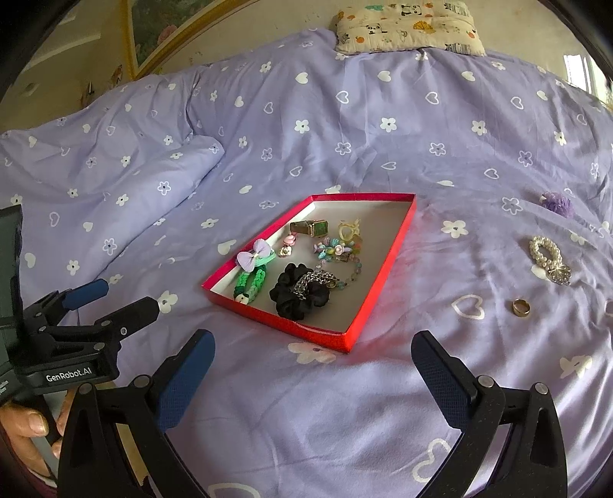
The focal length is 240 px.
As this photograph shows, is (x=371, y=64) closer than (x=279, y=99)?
Yes

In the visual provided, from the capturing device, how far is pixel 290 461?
0.114m

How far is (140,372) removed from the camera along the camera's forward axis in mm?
212

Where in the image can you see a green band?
(251, 285)

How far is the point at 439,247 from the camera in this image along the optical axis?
0.273 meters

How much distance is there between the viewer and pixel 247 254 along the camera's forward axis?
0.306 meters

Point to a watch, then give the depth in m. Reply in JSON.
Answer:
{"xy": [310, 228], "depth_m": 0.350}

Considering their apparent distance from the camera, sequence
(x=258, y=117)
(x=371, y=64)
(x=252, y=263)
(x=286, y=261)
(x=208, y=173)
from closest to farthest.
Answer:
(x=252, y=263) < (x=286, y=261) < (x=371, y=64) < (x=258, y=117) < (x=208, y=173)

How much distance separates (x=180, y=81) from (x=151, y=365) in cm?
107.1

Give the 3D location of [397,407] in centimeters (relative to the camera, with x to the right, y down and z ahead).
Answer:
(5.6, 9.5, 12.6)

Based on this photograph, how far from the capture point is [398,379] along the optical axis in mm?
144

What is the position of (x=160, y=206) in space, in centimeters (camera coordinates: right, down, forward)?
(-45.2, -17.0, 59.1)

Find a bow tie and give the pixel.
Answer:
(252, 254)

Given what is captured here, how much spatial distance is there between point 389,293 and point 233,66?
906mm

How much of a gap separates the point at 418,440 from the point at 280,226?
36.5 cm

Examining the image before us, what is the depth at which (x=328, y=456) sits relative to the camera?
0.111 meters

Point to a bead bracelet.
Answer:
[336, 249]

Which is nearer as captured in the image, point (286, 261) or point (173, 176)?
point (286, 261)

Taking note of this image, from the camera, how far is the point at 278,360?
173mm

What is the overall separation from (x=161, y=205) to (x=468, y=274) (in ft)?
2.463

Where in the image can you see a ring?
[522,307]

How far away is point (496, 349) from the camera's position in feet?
0.462

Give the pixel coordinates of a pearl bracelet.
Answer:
[548, 259]
